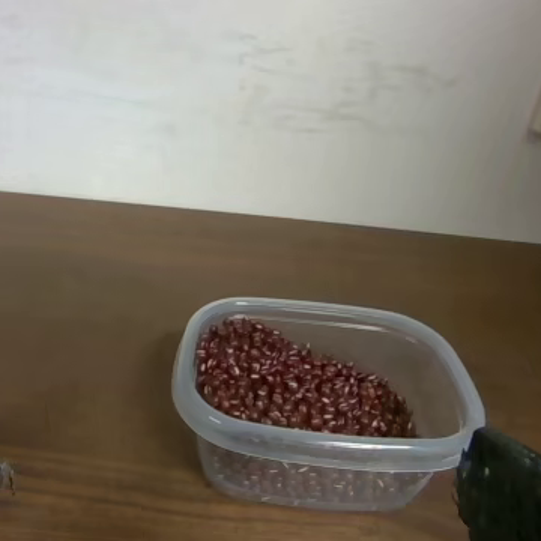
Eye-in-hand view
In a straight line, how far is the container at x=272, y=465 from the fingertips?
[A] 6 in [B] 3 in
Answer: A
